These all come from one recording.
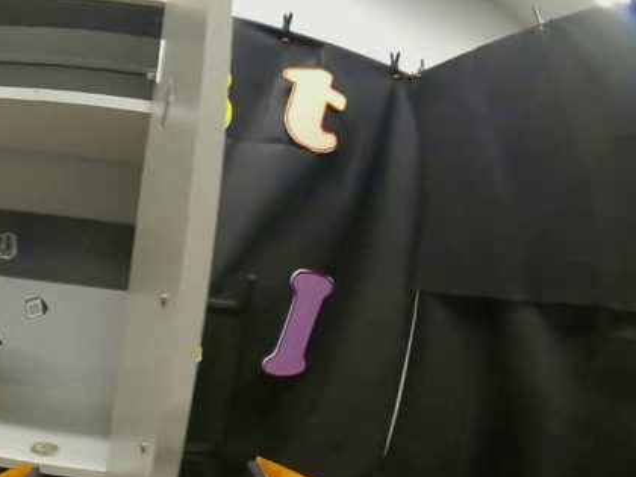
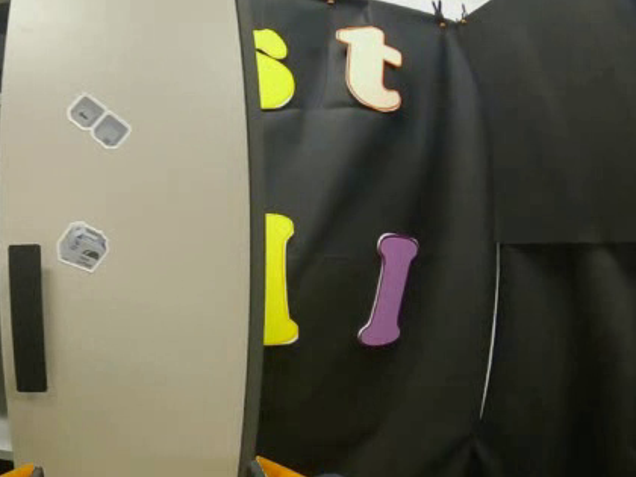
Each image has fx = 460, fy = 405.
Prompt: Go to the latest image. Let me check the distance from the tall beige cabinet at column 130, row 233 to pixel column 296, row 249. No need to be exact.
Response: 0.6 m

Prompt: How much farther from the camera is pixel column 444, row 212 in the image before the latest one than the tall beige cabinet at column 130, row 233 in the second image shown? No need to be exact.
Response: 0.8 m

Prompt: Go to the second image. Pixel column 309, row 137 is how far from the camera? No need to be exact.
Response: 1.1 m

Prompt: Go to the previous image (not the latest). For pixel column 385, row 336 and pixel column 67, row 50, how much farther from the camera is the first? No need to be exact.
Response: 0.6 m

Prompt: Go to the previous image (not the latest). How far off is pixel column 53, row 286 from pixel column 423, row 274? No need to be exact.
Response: 0.9 m

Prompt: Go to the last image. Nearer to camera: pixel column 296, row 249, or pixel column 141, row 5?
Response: pixel column 141, row 5

